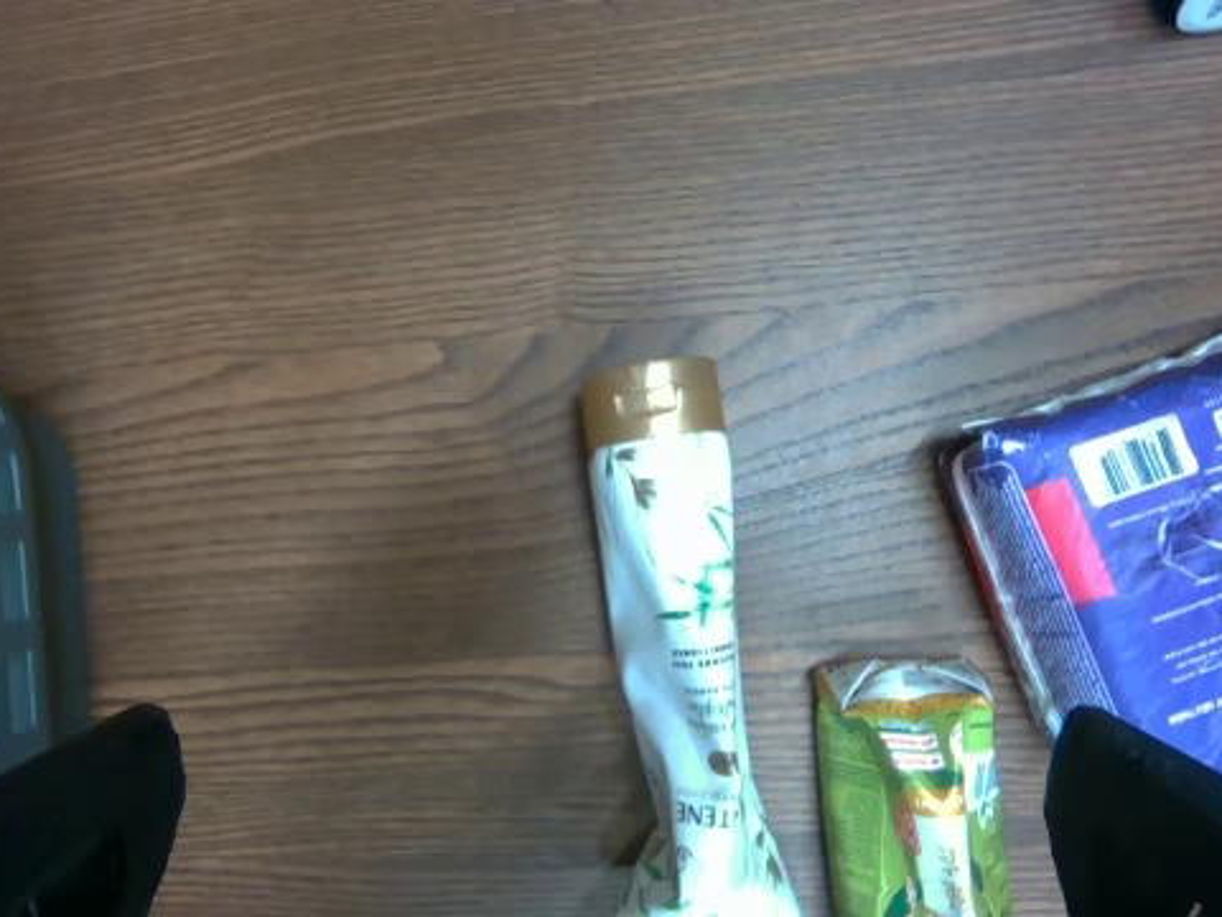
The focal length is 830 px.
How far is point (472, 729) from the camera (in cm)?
31.1
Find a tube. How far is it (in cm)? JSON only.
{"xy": [711, 869], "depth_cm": 24.8}
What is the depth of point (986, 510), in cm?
26.9
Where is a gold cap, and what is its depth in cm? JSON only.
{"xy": [650, 398], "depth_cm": 26.8}
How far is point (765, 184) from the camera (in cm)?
31.6
